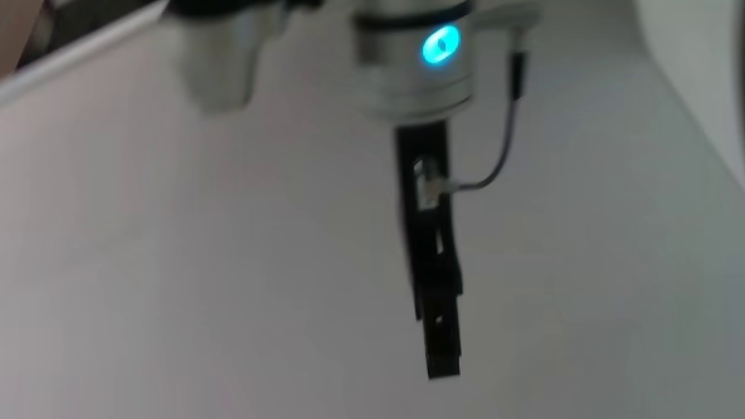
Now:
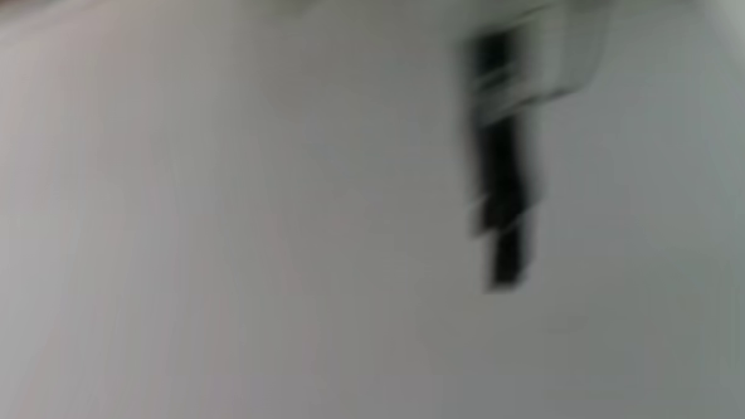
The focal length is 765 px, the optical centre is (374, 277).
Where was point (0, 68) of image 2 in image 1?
out of view
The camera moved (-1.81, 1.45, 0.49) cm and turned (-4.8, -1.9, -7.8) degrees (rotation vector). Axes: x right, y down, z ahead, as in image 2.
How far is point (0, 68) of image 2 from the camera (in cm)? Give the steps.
In image 1: out of view, so can't triangulate
Estimated depth ~ 59.8 cm
